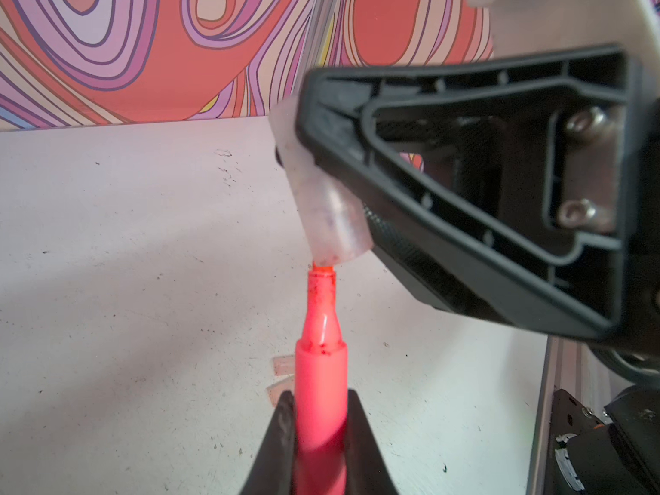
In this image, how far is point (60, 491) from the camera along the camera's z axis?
17.5 centimetres

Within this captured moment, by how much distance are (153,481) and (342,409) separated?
0.688 feet

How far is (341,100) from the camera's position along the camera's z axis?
67 mm

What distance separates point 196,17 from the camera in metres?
0.484

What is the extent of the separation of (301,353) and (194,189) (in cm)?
41.1

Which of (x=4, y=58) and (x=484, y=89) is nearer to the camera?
(x=484, y=89)

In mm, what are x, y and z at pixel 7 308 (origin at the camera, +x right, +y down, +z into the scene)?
(-275, 48, 229)

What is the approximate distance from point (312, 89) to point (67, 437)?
0.890 ft

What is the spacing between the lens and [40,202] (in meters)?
0.307

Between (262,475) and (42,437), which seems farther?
(42,437)

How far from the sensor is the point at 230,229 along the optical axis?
0.390m

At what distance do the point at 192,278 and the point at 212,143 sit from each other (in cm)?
30.3

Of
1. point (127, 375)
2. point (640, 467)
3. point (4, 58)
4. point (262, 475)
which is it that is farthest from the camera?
point (4, 58)

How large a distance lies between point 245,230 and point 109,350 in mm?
205

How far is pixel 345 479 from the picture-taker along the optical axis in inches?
2.36

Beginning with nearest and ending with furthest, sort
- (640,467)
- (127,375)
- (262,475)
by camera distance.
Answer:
1. (262,475)
2. (127,375)
3. (640,467)

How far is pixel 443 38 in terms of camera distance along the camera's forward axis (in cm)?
54.6

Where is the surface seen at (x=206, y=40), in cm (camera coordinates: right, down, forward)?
(-23.0, -35.8, 51.7)

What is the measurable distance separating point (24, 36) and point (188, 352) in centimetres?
44.5

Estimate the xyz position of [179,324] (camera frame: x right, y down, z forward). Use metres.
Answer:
(-0.149, 0.071, 0.275)

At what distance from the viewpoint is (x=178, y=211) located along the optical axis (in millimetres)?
378

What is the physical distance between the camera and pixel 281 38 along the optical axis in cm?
63.2

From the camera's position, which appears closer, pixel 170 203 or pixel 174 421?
pixel 174 421
